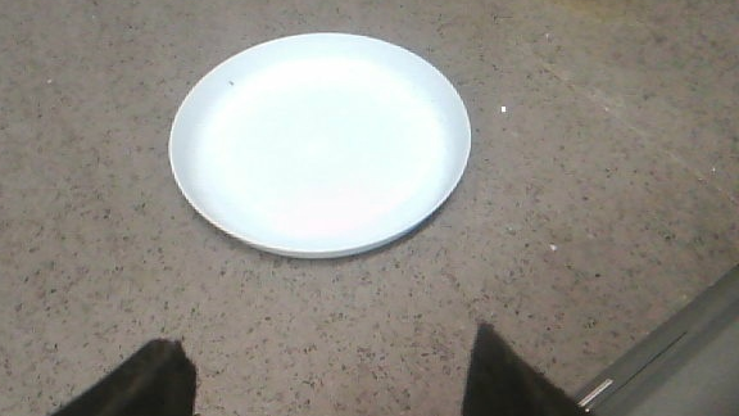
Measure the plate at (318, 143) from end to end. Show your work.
Physical size ≈ 18.1 cm
Opposite edges: (169, 145), (470, 145)
Apparent size = 470 − 169 = 301 px
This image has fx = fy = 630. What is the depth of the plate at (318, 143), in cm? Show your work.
Distance from the camera = focal length × physical size ÷ apparent size = 630 × 18.1 ÷ 301 = 37.9 cm
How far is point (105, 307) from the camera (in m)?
0.342
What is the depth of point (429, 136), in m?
0.395
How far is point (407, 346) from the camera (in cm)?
32.1
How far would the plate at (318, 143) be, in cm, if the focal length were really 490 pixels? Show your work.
Distance from the camera = focal length × physical size ÷ apparent size = 490 × 18.1 ÷ 301 = 29.5 cm
